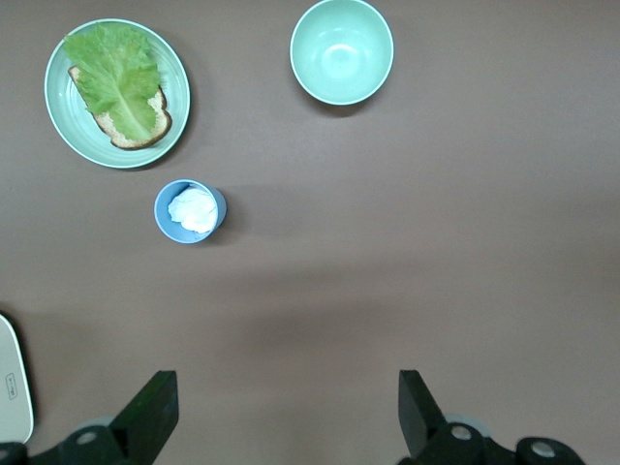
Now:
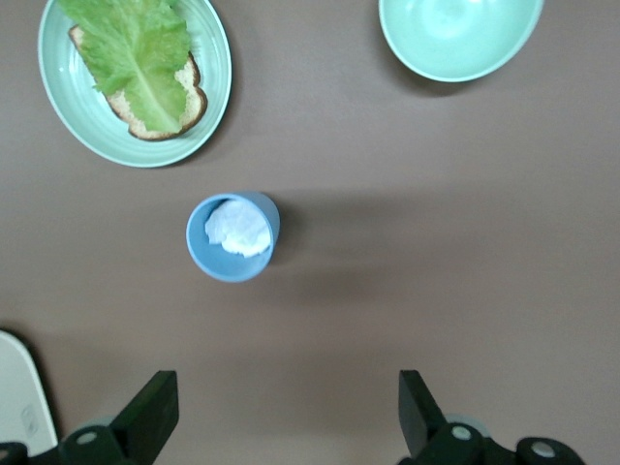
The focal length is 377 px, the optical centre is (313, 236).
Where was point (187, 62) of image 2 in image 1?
[157, 92]
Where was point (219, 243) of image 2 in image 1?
[179, 222]
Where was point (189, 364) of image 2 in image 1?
[154, 332]
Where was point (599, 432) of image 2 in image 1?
[480, 372]
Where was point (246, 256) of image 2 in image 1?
[200, 232]
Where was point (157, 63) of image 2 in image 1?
[135, 92]
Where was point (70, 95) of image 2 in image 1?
[66, 115]
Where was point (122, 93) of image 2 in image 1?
[107, 114]
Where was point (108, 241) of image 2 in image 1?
[90, 229]
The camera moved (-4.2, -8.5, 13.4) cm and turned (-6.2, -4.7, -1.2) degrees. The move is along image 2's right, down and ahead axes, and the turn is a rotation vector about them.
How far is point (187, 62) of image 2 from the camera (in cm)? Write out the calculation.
Same point in image 1: (157, 92)
Lens distortion: small
Corrected for the turn = (157, 92) rotated by (6.2, 4.7, 1.2) degrees = (189, 45)
Parallax in y = 45 − 62 = -17 px
Pixels from centre = 45 − 236 = -191 px
Depth = (focal length × move down − pixels from centre × move ahead) / parallax = (377 × (-8.5) − (-191) × 13.4) / (-17) = (-3204.5 − (-2559.4)) / (-17) = -645.1 / (-17) = 37.9 cm
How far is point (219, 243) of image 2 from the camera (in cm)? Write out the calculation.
Same point in image 1: (179, 222)
Lens distortion: small
Corrected for the turn = (179, 222) rotated by (6.2, 4.7, 1.2) degrees = (213, 179)
Parallax in y = 179 − 243 = -64 px
Pixels from centre = 179 − 236 = -57 px
Depth = (focal length × move down − pixels from centre × move ahead) / parallax = (377 × (-8.5) − (-57) × 13.4) / (-64) = (-3204.5 − (-763.8)) / (-64) = -2440.7 / (-64) = 38.1 cm
